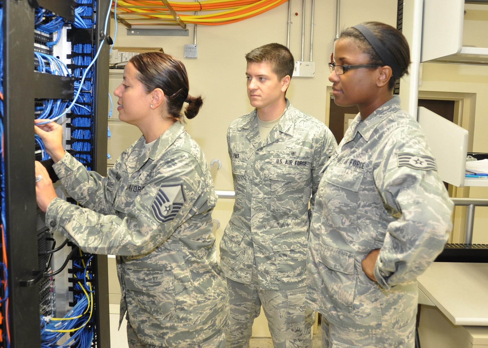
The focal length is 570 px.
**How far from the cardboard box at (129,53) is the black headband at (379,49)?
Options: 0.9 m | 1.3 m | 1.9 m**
1.9 m

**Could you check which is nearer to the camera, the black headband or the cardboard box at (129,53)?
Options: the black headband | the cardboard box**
the black headband

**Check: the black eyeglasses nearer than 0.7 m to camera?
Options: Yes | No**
No

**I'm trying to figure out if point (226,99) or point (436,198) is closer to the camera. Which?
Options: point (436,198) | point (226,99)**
point (436,198)

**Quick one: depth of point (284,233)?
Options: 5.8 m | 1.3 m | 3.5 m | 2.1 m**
2.1 m

